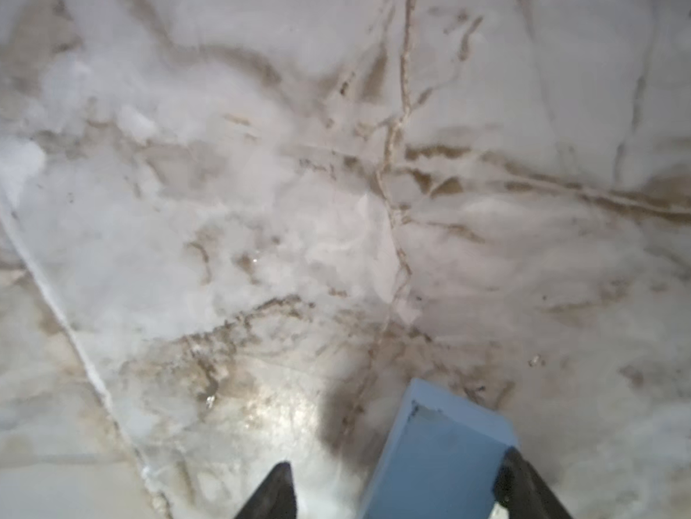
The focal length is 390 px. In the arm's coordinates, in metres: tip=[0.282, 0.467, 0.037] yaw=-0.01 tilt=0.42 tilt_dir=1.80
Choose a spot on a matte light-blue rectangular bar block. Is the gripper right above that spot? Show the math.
Matte light-blue rectangular bar block: pixel (426, 505)
Where the gripper would land: (405, 483)
Offset right in the picture ≈ 0.005 m
Offset up in the picture ≈ -0.004 m
Picture right, in the arm's axes = (cos(yaw), sin(yaw)) = (cos(-0.01), sin(-0.01)) = (1.000, -0.010)
Picture up, in the arm's axes = (-sin(yaw), cos(yaw)) = (0.010, 1.000)
Move = offset right * picture right + offset up * picture up = 0.005 * (1.000, -0.010) + (-0.004) * (0.010, 1.000) = (0.005, -0.004) m
Target = tip + move = (0.282, 0.467) + (0.005, -0.004) = (0.287, 0.463) m
Distance to move = sqrt(0.005^2 + (-0.004)^2) = 0.006 m
Lined up (within 0.02 m)? 0.006 < 0.02, so yes
